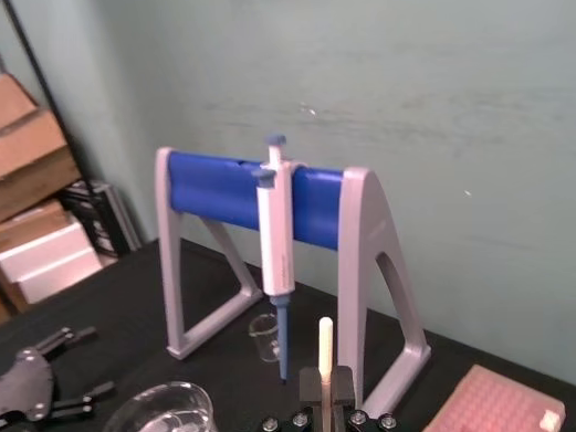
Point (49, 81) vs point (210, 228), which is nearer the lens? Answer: Should be point (210, 228).
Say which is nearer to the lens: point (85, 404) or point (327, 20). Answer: Point (85, 404).
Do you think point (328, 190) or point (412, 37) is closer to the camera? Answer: The closer one is point (328, 190).
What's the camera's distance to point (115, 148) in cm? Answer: About 163.7 cm.
